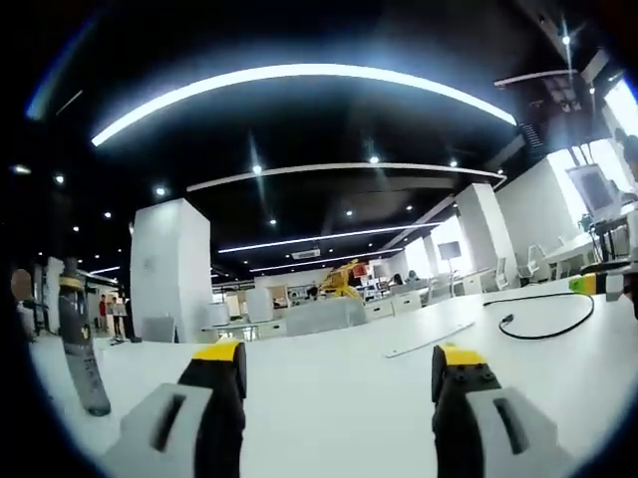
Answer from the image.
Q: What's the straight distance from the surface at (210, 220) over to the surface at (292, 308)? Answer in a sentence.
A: Measured point to point, the surface at (210, 220) and the surface at (292, 308) are 146.5in apart.
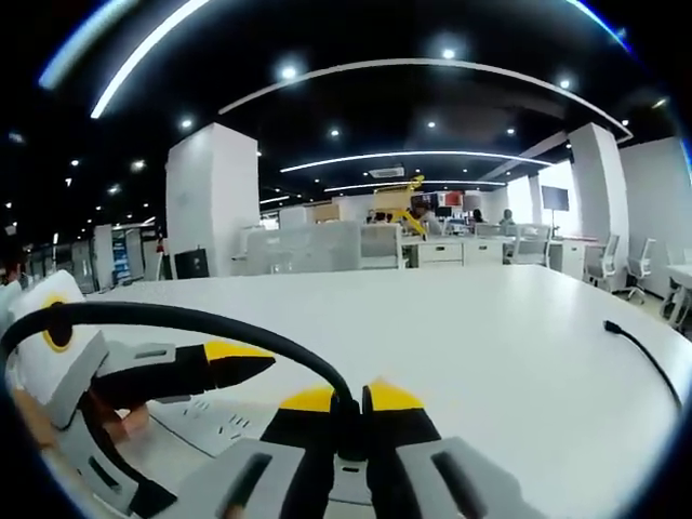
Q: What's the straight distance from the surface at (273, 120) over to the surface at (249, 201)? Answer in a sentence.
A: Measured point to point, the surface at (273, 120) and the surface at (249, 201) are 55.7in apart.
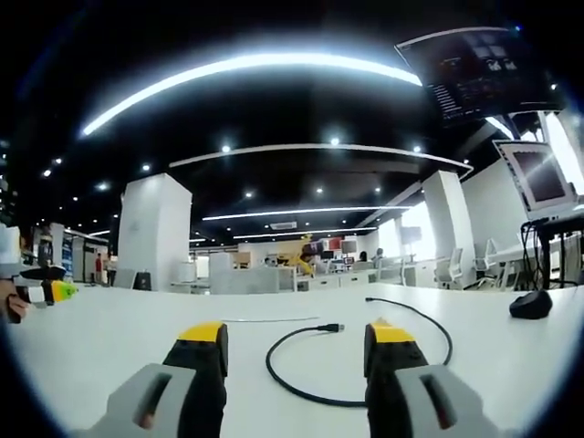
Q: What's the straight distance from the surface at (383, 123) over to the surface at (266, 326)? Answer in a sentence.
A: Measured point to point, the surface at (383, 123) and the surface at (266, 326) are 122.8in apart.
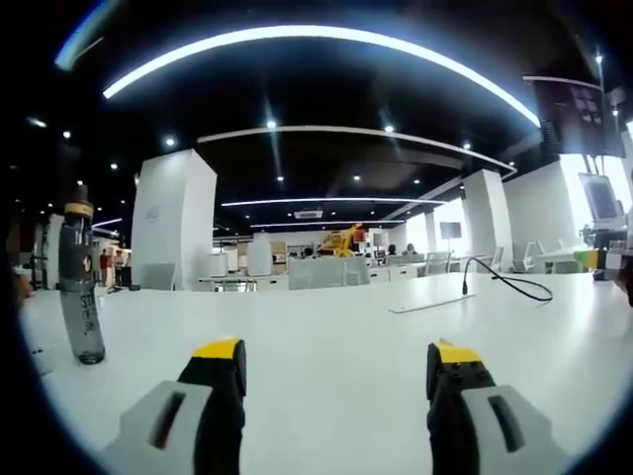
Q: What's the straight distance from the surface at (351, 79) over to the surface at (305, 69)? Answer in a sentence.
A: Measured point to point, the surface at (351, 79) and the surface at (305, 69) are 22.1in apart.
